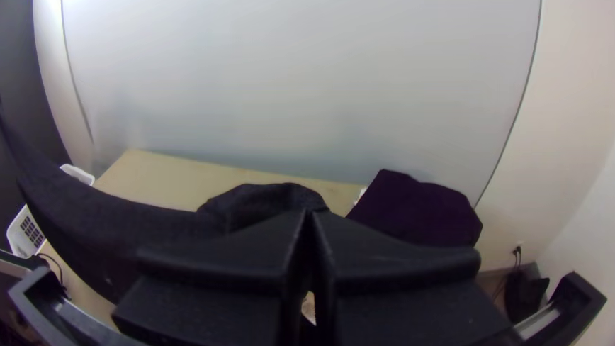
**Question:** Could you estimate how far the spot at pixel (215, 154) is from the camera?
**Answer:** 826 millimeters

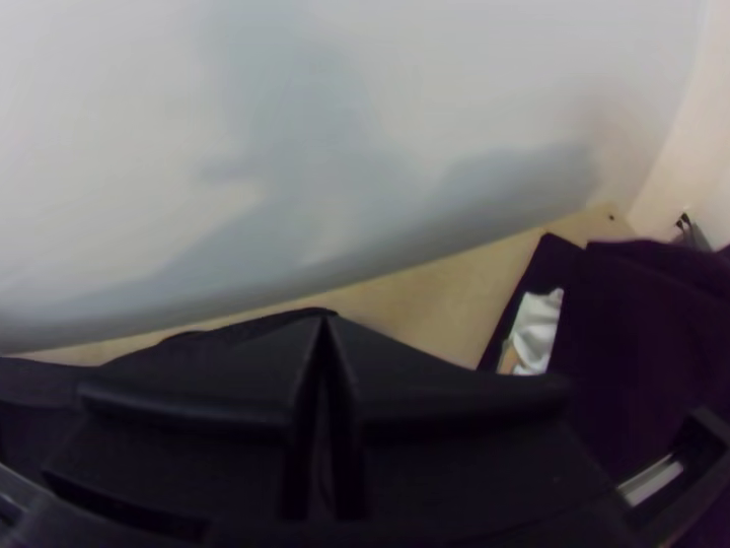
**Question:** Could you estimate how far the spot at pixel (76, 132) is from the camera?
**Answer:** 163 millimeters

